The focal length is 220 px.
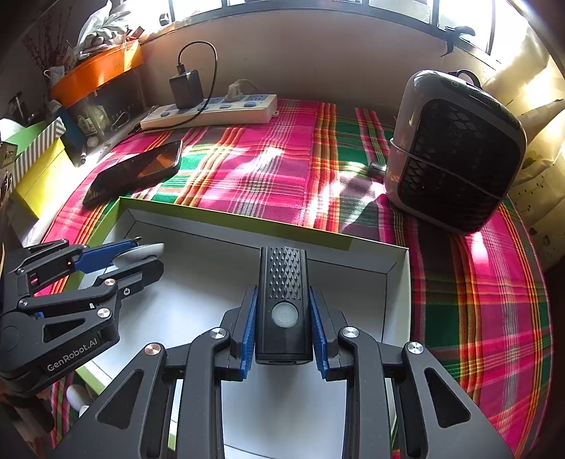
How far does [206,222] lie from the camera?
0.15 metres

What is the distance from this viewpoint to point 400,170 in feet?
0.49

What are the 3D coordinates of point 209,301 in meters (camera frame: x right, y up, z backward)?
(-0.050, -0.045, -0.141)

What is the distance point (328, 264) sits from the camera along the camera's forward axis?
15.2 centimetres

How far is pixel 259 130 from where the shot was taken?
28.0 centimetres

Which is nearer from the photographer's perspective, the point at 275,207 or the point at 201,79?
the point at 275,207

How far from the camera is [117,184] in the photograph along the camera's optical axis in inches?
8.52

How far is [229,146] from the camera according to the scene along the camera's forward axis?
0.841 ft

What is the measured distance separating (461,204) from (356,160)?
13.3 centimetres

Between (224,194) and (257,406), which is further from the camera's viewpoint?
(224,194)

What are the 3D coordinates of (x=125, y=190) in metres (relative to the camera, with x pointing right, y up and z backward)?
(-0.195, 0.058, -0.218)

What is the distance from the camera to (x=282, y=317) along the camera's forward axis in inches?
3.93

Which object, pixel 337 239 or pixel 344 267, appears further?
pixel 344 267

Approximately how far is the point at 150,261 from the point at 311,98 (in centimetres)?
41.7

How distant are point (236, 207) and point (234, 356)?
14.2 cm

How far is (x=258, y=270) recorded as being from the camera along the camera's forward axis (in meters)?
0.15

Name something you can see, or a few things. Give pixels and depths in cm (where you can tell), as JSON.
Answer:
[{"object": "black charger", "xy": [187, 89], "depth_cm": 27.6}, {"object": "black phone", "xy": [136, 171], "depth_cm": 22.7}, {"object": "grey-black heater", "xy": [451, 151], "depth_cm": 11.2}, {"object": "orange tray", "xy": [95, 71]}, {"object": "round button", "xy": [285, 316], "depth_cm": 10.0}]

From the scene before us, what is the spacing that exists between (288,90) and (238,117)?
170 millimetres
